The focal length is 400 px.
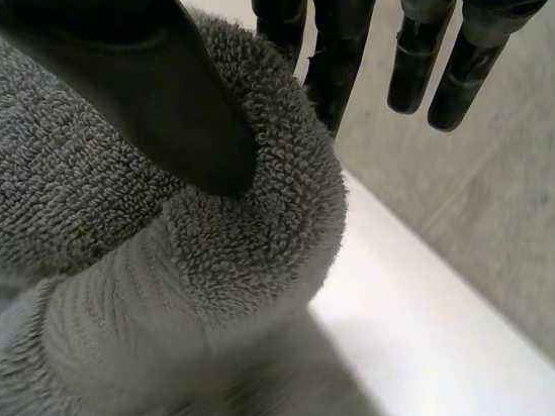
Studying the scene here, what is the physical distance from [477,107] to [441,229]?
184 mm

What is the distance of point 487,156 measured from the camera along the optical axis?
1.801ft

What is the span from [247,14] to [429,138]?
1.584 feet

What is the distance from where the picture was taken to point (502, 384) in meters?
0.395

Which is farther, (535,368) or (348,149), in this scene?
(348,149)

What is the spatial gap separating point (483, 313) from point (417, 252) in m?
0.114

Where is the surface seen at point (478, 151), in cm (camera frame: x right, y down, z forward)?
(28.7, -8.0, 55.8)

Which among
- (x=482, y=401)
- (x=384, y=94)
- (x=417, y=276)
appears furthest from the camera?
(x=384, y=94)

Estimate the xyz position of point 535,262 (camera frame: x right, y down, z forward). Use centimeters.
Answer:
(33.2, 7.0, 49.8)

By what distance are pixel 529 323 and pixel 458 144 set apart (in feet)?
0.860

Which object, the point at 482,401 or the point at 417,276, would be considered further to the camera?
the point at 417,276

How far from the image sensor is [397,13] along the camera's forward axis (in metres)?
0.664

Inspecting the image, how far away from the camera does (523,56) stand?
1.717 feet

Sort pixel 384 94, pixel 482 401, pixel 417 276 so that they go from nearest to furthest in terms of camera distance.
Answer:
pixel 482 401 < pixel 417 276 < pixel 384 94

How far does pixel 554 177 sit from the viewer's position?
48.9 cm

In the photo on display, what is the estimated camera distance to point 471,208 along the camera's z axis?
56.0 cm

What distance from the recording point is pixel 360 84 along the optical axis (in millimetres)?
712

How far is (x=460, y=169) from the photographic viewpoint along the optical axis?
0.575 m

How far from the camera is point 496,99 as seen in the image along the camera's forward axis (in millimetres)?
544

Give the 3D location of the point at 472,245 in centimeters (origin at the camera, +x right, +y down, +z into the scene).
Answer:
(27.7, 5.4, 55.6)

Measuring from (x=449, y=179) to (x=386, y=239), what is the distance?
0.472 feet

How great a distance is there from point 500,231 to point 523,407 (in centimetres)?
23.1
